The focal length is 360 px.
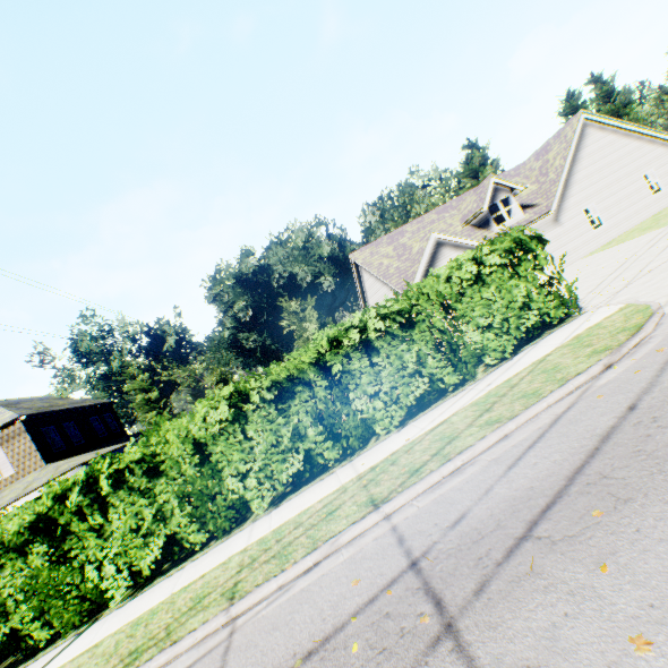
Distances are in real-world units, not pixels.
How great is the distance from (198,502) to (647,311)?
10.8 meters

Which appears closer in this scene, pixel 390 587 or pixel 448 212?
pixel 390 587

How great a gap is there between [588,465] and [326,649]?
3648mm

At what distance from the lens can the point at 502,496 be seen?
15.2 feet

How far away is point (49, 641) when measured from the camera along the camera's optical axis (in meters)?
8.66

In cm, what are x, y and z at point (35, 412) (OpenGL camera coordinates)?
(-1699, -451, -2060)

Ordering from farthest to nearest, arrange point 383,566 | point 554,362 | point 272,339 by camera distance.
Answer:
point 272,339 → point 554,362 → point 383,566

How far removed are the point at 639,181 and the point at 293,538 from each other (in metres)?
29.2

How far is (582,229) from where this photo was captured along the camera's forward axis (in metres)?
22.2

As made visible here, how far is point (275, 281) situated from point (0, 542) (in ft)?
170

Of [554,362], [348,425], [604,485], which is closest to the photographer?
[604,485]

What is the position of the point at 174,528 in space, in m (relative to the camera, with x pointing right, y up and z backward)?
(-3.73, -4.57, -8.39)

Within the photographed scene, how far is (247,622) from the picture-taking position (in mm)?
5036

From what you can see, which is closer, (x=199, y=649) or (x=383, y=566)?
(x=383, y=566)

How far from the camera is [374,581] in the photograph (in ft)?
14.4

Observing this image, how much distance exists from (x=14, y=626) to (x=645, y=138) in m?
36.5

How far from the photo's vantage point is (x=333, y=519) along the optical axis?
638 cm

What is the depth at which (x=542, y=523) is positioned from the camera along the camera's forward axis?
3818 millimetres

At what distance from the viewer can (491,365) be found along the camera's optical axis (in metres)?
10.6

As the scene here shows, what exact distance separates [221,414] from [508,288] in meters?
8.37

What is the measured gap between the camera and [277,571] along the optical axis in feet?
18.6

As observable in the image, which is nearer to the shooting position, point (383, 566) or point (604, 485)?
point (604, 485)

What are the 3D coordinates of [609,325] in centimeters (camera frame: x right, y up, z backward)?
(620, 18, -812)
